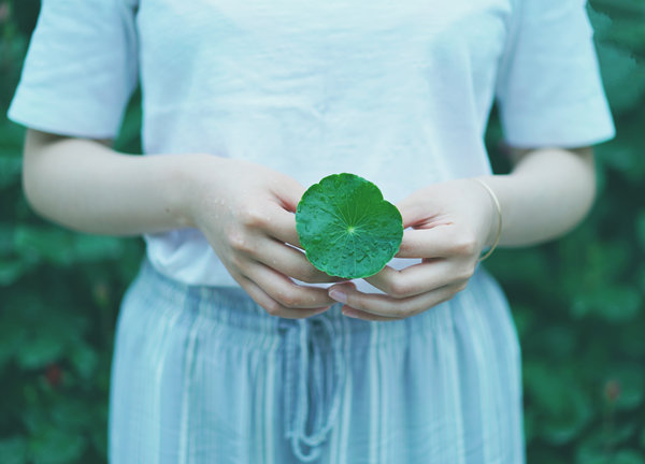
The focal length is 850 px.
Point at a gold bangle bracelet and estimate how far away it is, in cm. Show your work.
Pixel: (499, 220)
Edges: (483, 180), (491, 254)
Apparent size = sqrt((491 - 483)^2 + (254 - 180)^2) = 74 px
Actual size ≈ 5.9 cm
Depth = focal length * actual size / apparent size = 850 * 5.9 / 74 = 67.8 cm
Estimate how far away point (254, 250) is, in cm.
59.5
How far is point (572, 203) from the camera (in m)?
0.747
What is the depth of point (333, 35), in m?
0.647
